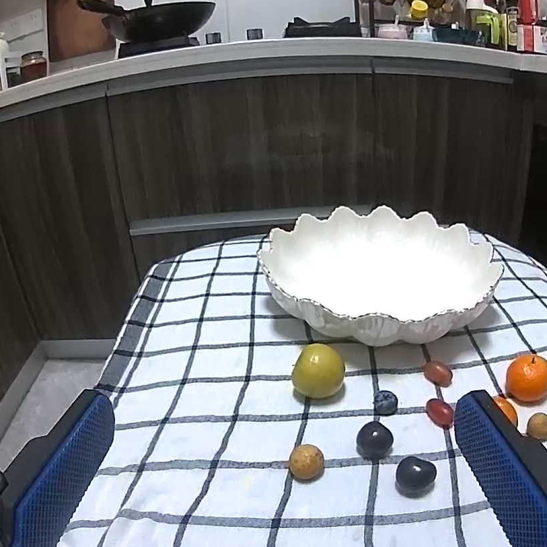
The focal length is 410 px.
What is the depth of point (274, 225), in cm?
95.4
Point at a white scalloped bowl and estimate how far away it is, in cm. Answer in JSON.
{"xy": [380, 275], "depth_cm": 54.9}
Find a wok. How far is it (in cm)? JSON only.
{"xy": [161, 19], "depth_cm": 88.5}
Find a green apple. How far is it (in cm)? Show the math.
Location: (317, 371)
Endpoints: (318, 343), (318, 399)
Apparent span = 399 - 343 = 56 px
True span ~ 4.9 cm
Distance from the camera = focal length * true span / apparent span = 410 * 4.9 / 56 = 35.9 cm
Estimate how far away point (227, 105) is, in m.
0.827
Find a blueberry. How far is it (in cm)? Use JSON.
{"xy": [385, 402], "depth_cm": 33.3}
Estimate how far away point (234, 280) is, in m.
0.558
